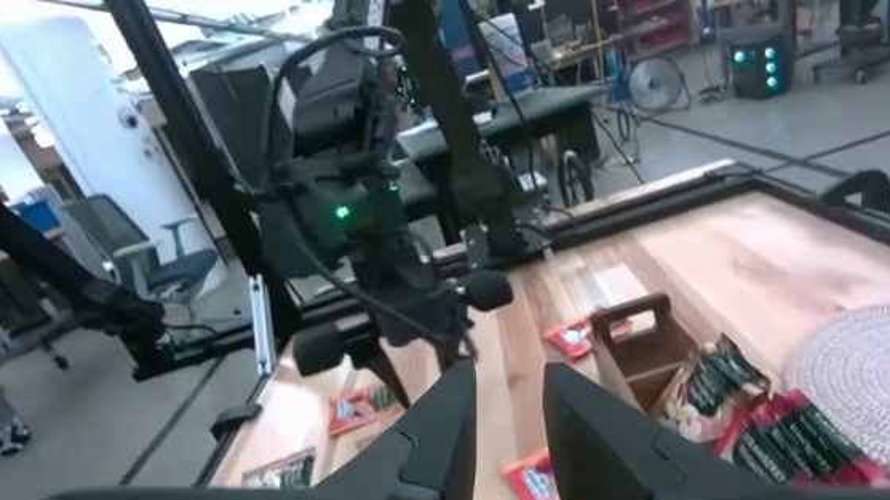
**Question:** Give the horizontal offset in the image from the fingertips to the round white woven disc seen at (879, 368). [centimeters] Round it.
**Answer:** 29 centimeters right

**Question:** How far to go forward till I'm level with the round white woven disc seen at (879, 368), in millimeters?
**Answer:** 228 millimeters

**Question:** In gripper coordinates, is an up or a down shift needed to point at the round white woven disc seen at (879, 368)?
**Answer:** down

